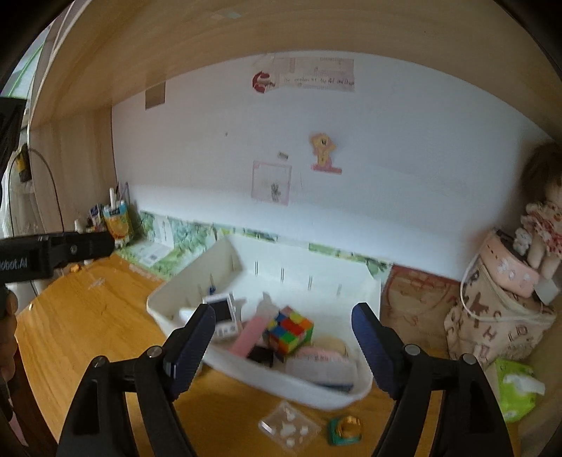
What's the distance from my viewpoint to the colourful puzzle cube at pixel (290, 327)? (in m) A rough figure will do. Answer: 0.29 meters.
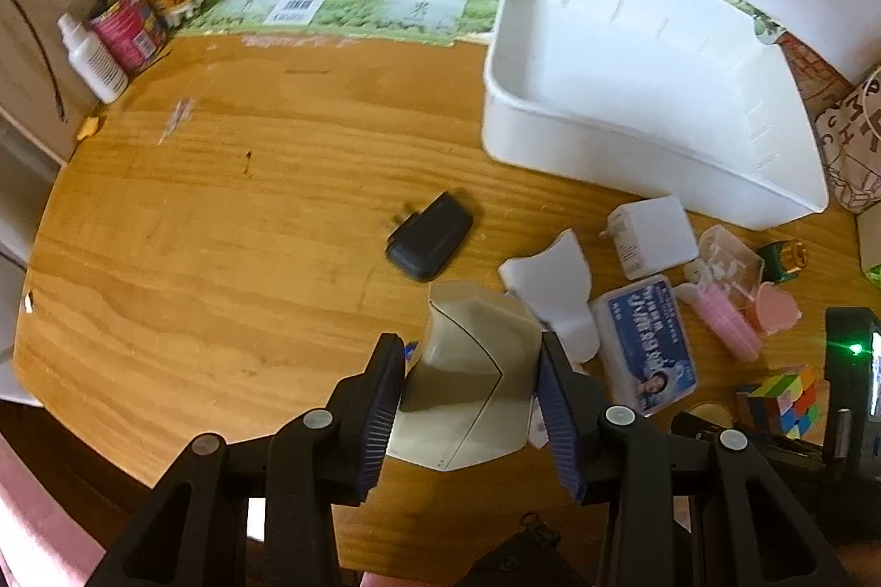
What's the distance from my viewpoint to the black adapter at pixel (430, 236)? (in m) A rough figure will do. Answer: 0.25 meters.
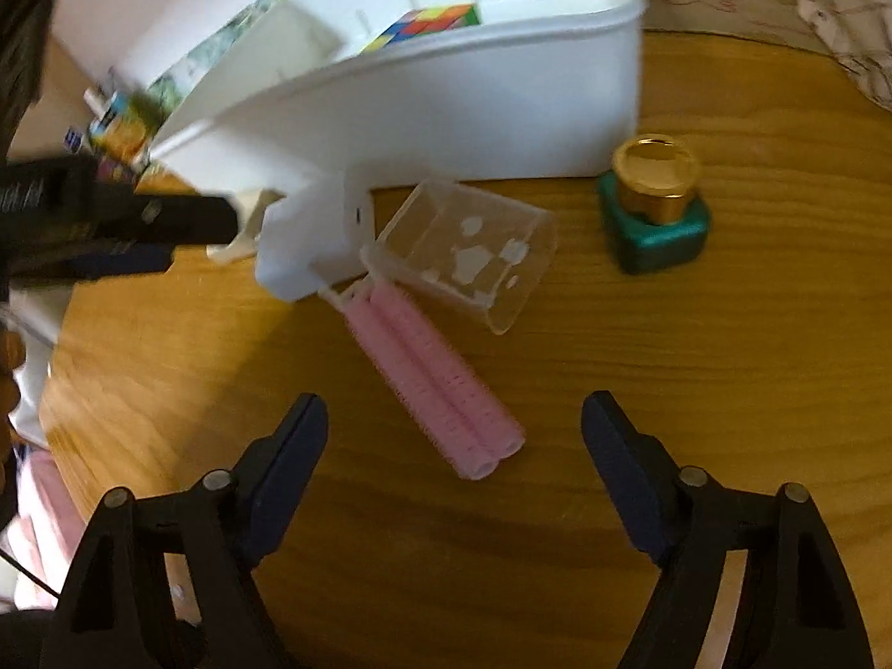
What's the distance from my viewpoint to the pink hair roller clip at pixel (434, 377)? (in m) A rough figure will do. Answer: 0.13 meters.
